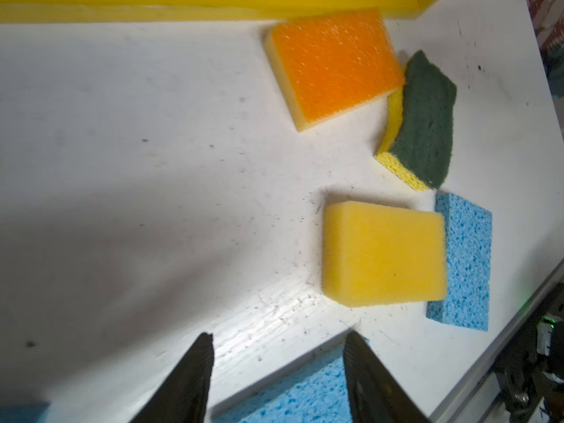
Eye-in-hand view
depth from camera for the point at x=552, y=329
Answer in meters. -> 0.294 m
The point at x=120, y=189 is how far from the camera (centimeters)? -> 13.5 cm
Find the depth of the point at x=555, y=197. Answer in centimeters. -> 37.5 cm
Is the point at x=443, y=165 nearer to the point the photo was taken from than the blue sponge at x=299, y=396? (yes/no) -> no
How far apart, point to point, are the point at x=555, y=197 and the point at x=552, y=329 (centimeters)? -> 19.9 cm
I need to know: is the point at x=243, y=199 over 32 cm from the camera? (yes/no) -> no
